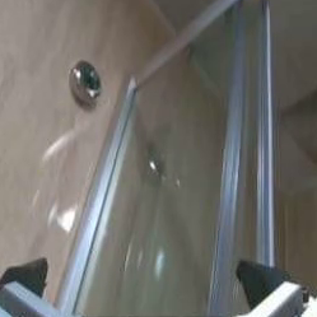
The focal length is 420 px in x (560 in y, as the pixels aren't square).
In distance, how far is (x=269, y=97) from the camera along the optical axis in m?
0.78

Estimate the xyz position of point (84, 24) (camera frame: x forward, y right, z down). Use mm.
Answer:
(1166, -211, -287)

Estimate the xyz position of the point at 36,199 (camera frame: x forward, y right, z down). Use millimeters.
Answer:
(868, -259, 65)

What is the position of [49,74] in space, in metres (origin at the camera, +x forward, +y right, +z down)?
(1.011, -0.272, -0.157)

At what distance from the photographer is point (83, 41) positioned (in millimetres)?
1140

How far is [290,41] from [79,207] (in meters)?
0.60

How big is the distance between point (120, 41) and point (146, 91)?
0.550 feet

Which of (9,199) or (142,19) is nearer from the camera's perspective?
(9,199)

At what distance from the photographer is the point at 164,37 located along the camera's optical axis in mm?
1449

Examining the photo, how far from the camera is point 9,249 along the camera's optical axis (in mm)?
775

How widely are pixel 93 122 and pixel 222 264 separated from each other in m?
0.57

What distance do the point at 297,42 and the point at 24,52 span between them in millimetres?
675

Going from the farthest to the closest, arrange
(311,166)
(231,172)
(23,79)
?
1. (311,166)
2. (23,79)
3. (231,172)

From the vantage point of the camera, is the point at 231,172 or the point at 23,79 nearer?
the point at 231,172

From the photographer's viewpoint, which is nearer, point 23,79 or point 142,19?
point 23,79

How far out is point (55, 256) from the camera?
0.86 meters

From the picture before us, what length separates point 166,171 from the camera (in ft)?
3.77

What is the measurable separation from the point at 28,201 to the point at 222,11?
56.8cm

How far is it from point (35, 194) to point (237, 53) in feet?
1.57

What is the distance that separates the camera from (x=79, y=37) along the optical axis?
113.1 centimetres

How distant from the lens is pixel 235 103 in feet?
2.70

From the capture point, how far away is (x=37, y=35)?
102.1 cm

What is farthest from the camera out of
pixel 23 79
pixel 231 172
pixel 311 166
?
pixel 311 166
